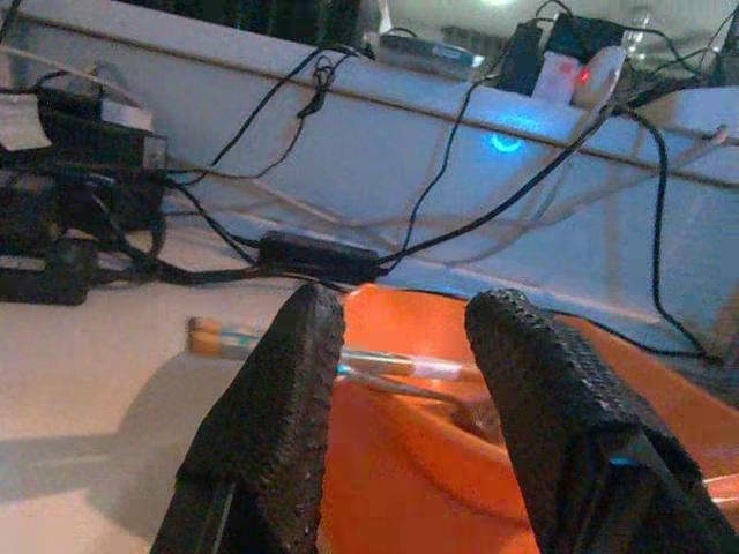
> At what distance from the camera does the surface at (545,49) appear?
roughly 530 millimetres
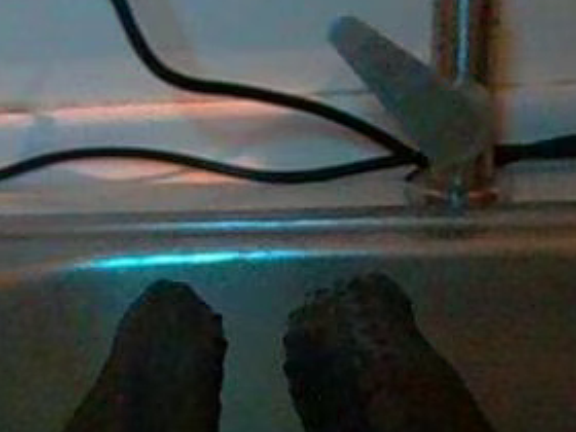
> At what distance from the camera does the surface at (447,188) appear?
roughly 350 millimetres
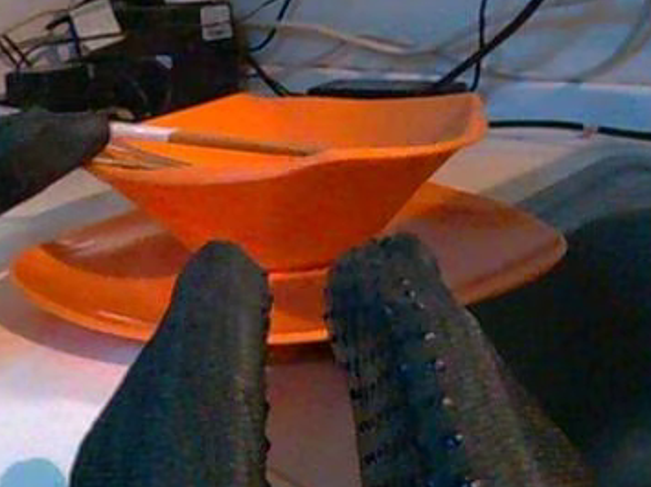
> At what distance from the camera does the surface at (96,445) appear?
roughly 67 millimetres
